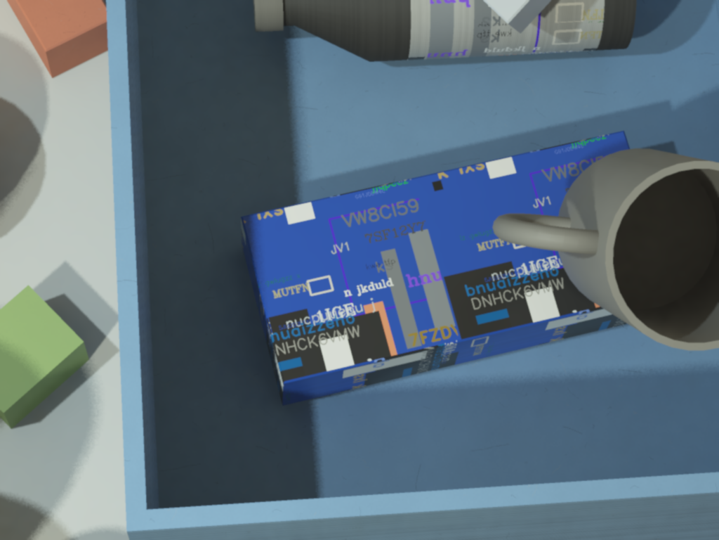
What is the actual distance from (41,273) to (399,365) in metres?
0.173

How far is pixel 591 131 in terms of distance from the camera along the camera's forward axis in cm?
94.0

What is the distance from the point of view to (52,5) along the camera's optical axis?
91.8 centimetres

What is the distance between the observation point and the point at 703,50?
95.7 cm

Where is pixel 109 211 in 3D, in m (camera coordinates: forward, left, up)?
(0.919, 0.118, 0.027)

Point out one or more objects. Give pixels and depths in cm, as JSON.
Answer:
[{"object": "box", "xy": [416, 273], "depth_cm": 87.2}, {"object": "mug", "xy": [646, 245], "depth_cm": 86.5}]

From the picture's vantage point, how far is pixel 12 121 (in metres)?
0.931

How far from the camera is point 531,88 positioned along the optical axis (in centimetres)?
94.6

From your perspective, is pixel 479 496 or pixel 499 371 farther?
pixel 499 371

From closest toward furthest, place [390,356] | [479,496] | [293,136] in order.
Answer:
1. [479,496]
2. [390,356]
3. [293,136]

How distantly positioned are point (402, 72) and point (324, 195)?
2.94 inches

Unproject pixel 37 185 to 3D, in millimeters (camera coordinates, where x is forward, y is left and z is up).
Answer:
(921, 152, 40)

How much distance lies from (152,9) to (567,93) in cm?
20.6

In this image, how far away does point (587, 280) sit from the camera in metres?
0.812

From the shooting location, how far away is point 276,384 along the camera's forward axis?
2.926 ft

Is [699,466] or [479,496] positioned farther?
[699,466]

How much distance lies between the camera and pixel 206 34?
947 millimetres
